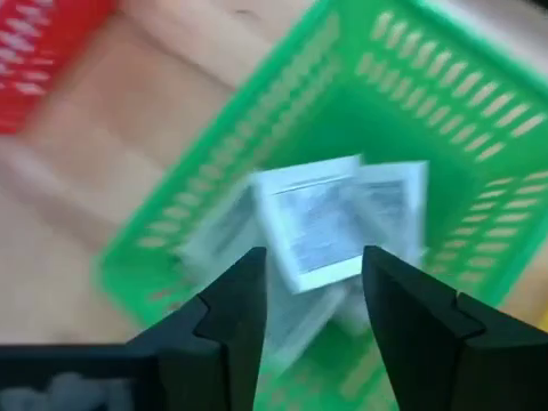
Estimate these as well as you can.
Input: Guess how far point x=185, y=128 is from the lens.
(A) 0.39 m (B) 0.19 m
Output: B
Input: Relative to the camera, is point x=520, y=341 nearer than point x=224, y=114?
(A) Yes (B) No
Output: A
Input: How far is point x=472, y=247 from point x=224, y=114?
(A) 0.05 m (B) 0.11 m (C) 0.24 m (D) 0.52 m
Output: B
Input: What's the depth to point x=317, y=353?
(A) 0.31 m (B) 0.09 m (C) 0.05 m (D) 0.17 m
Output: D
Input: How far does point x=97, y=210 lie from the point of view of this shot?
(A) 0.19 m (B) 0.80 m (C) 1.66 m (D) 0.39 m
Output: A
